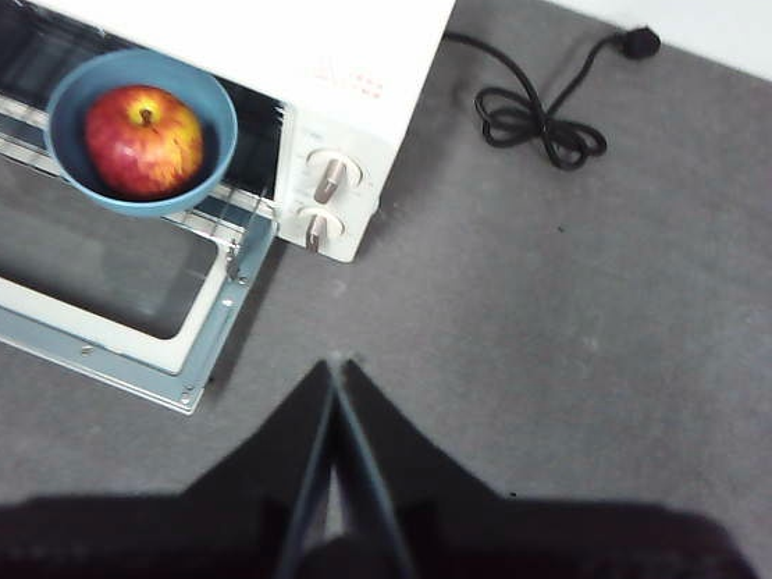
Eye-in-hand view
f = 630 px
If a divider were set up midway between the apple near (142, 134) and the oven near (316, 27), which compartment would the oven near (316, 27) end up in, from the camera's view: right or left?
Right.

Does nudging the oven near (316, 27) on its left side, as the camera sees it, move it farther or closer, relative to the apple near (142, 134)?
Farther.

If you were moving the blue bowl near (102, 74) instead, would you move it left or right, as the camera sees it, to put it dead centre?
Right.

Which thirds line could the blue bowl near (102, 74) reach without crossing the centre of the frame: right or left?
Left.

